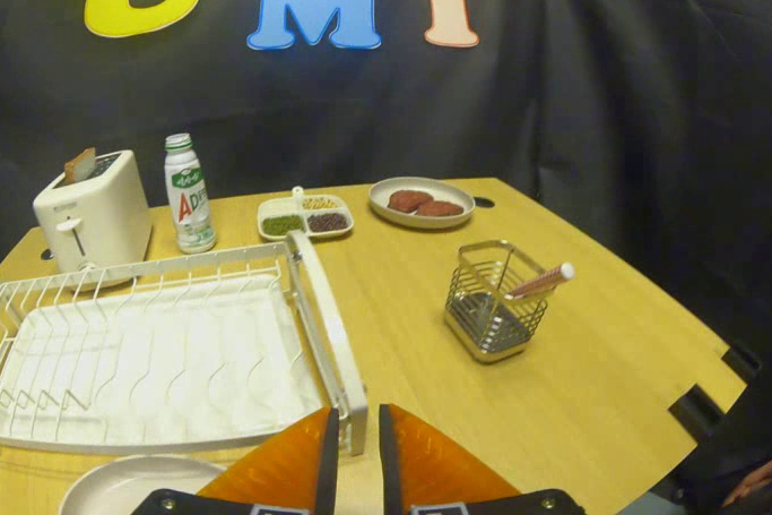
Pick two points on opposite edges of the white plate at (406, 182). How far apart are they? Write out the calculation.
Real size ≈ 19.5 cm
Opposite edges: (370, 202), (473, 202)
Size in pixels = 473 − 370 = 103 px
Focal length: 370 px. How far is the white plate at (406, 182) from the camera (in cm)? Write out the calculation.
Distance = focal length × real size ÷ size in pixels = 370 × 19.5 ÷ 103 = 70.0 cm
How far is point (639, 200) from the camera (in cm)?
80.3
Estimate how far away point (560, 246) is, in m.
0.556
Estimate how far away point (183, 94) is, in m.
0.672
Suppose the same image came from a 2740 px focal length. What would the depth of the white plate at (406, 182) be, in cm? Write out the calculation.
Distance = focal length × real size ÷ size in pixels = 2740 × 19.5 ÷ 103 = 518.7 cm
